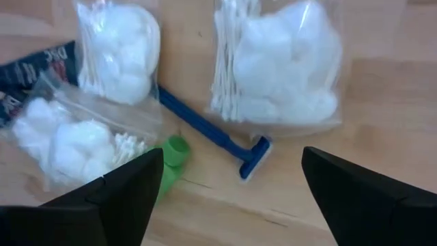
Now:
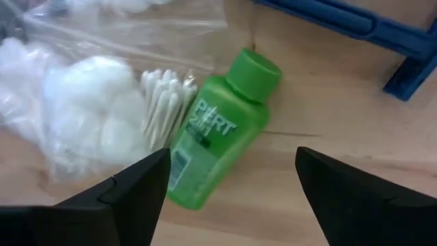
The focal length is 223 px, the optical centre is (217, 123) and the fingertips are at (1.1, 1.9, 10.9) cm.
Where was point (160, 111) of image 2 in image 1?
[123, 158]
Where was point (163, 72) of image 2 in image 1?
[128, 136]
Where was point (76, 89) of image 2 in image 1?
[74, 137]
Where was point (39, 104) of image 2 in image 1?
[48, 139]
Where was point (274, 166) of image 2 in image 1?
[187, 201]
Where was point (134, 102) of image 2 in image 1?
[108, 151]
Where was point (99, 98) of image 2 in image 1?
[87, 146]
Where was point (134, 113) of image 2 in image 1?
[107, 158]
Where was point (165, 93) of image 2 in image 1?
[127, 149]
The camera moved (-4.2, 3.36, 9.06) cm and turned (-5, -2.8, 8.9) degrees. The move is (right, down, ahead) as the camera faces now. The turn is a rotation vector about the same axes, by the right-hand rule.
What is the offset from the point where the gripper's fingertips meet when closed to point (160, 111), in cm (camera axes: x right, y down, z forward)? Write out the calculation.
In image 1: (123, 158)
Lens distortion: small
Corrected for the turn = (123, 158) rotated by (5, 2.8, -8.9) degrees = (141, 151)
Shift in y = 151 - 111 = 40 px
Pixels from centre = 151 - 123 = 28 px
Depth = (focal length · move down - pixels from centre · move ahead) / shift = (223 · 3.36 - 28 · 9.06) / 40 = (749.28 - 253.68) / 40 = 495.6 / 40 = 12.4 cm
Right of the camera = (x - centre x) · depth / focal length = (160 - 217) · 12.4 / 223 = -3.2 cm
Down from the camera = (y - centre y) · depth / focal length = (111 - 123) · 12.4 / 223 = -0.7 cm
From the fingertips = (right, down, depth) - fingertips = (-3.2, -0.7, 12.4) - (1.1, 1.9, 10.9) = (-4.3, -2.6, 1.5) cm
If I closed now, would that point be between the fingertips? no
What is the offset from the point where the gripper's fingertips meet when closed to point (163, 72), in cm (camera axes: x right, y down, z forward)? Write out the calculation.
In image 1: (128, 136)
Lens distortion: small
Corrected for the turn = (128, 136) rotated by (5, 2.8, -8.9) degrees = (142, 129)
Shift in y = 129 - 72 = 57 px
Pixels from centre = 129 - 123 = 6 px
Depth = (focal length · move down - pixels from centre · move ahead) / shift = (223 · 3.36 - 6 · 9.06) / 57 = (749.28 - 54.36) / 57 = 694.92 / 57 = 12.2 cm
Right of the camera = (x - centre x) · depth / focal length = (163 - 217) · 12.2 / 223 = -3.0 cm
Down from the camera = (y - centre y) · depth / focal length = (72 - 123) · 12.2 / 223 = -2.8 cm
From the fingertips = (right, down, depth) - fingertips = (-3.0, -2.8, 12.2) - (1.1, 1.9, 10.9) = (-4.1, -4.7, 1.3) cm
If I closed now, would that point be between the fingertips? no
